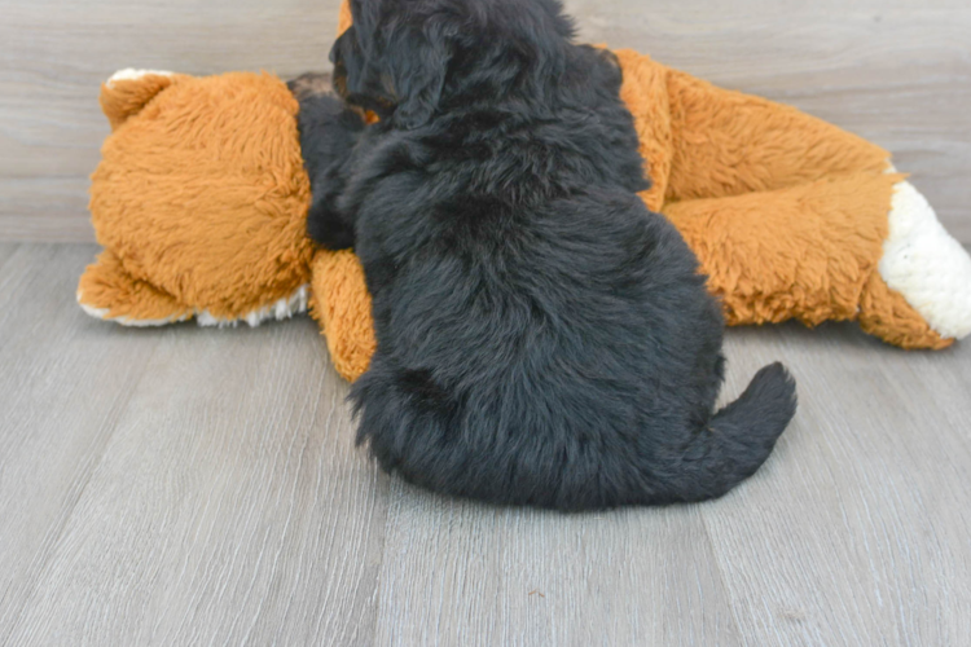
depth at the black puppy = 58.5cm.
